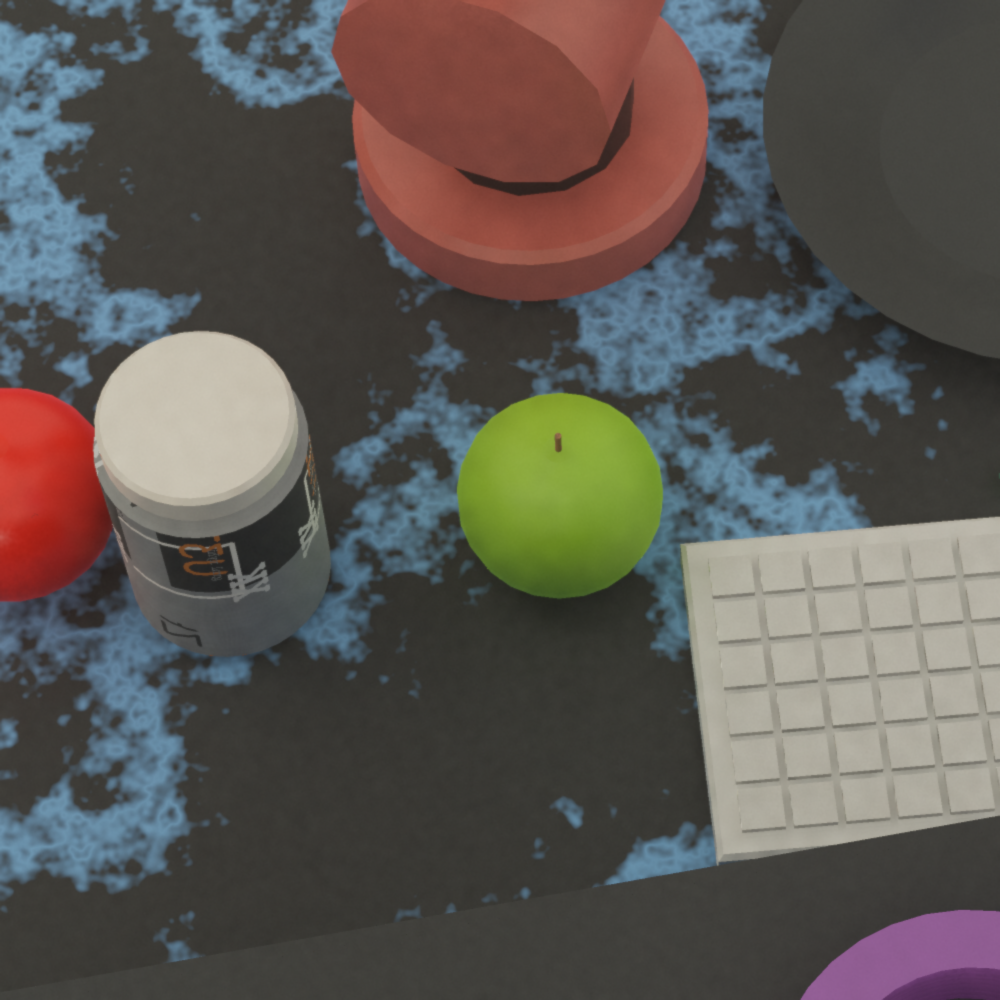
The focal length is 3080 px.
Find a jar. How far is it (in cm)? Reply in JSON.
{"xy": [212, 493], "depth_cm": 106.5}
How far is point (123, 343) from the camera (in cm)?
124.0
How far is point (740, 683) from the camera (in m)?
1.141
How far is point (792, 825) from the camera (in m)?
1.117
